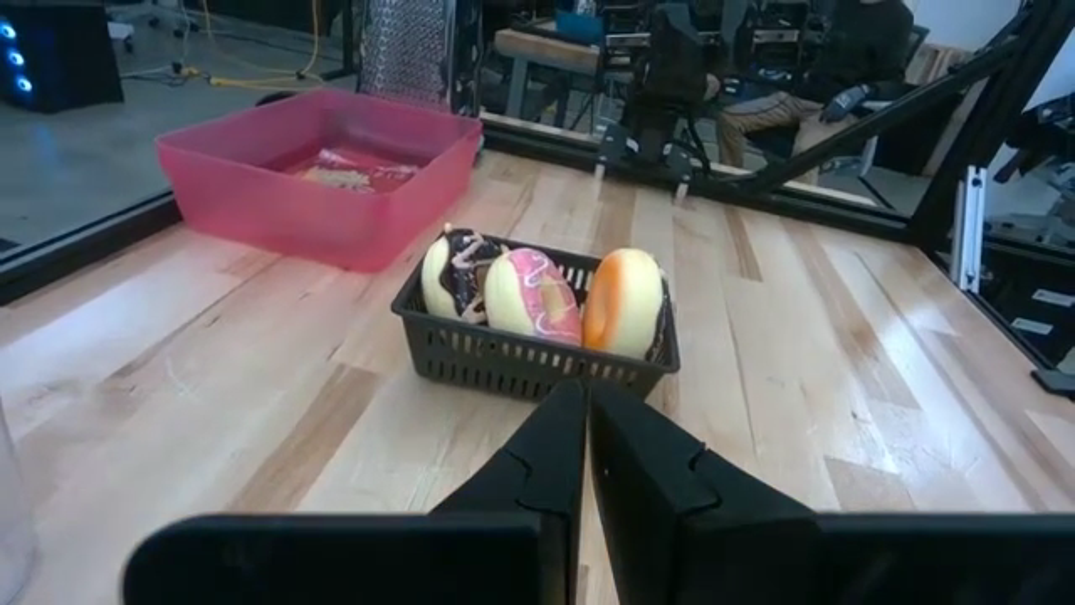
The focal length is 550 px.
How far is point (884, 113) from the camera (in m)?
0.635
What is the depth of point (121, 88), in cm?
327.5
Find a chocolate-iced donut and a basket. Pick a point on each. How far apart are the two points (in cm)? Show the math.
Chocolate-iced donut: pixel (461, 254), depth ≈ 31.9 cm
Basket: pixel (472, 355), depth ≈ 30.3 cm
Difference across the image ≈ 5.8 cm
Depth difference = 31.9 − 30.3 = 1.6 cm
Distance = √(difference across the image² + depth difference²) = √(5.8² + 1.6²) = 6.0 cm
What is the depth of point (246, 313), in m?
0.352
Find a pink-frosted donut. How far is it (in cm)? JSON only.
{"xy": [531, 308], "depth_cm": 30.5}
